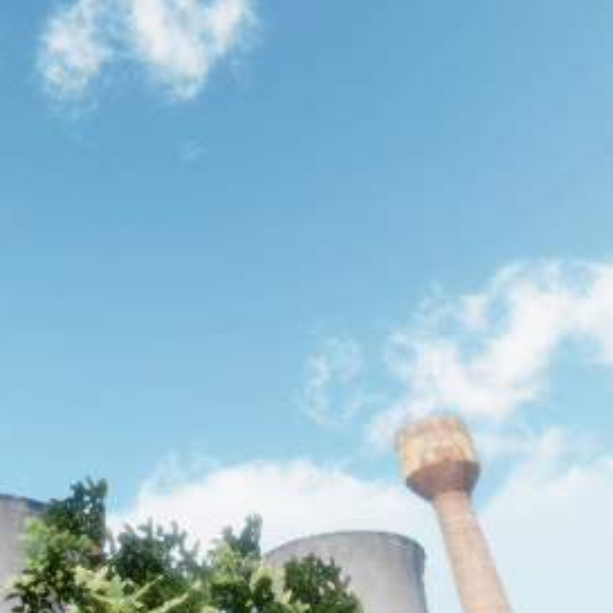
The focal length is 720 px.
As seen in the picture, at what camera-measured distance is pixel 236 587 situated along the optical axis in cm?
1641

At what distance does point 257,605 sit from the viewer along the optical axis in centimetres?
1647

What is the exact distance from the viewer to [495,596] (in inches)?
2653

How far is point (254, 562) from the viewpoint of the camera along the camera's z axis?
16.4 metres

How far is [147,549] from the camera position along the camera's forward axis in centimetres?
1310

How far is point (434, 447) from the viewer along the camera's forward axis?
74.5 metres

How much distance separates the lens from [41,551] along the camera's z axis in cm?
1188

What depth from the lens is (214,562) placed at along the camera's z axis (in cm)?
1619

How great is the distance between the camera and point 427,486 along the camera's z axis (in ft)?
243
